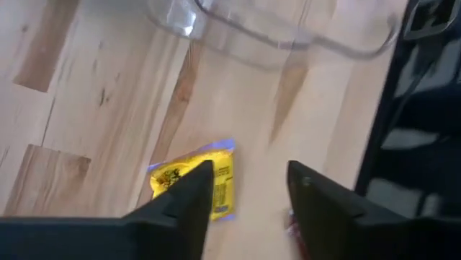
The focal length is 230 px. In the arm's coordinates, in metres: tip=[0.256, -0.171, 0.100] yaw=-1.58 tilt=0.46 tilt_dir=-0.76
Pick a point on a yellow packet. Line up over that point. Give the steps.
Yellow packet: at (168, 170)
Going straight down, the gripper lands at: (204, 150)
Error right in the image ≈ -0.033 m
Error up in the image ≈ -0.014 m
Image right, in the arm's axes = (cos(yaw), sin(yaw)) = (cos(-1.58), sin(-1.58)) = (-0.009, -1.000)
Image up, in the arm's axes = (-sin(yaw), cos(yaw)) = (1.000, -0.009)
Move = error right × image right + error up × image up = -0.033 × (-0.009, -1.000) + (-0.014) × (1.000, -0.009) = (-0.014, 0.033) m
New position = tip + move = (0.256, -0.171) + (-0.014, 0.033) = (0.242, -0.138) m
Length of the move = √((-0.014)² + 0.033²) = 0.036 m
Lined up before moving (within 0.02 m)? 0.036 ≥ 0.02, so no
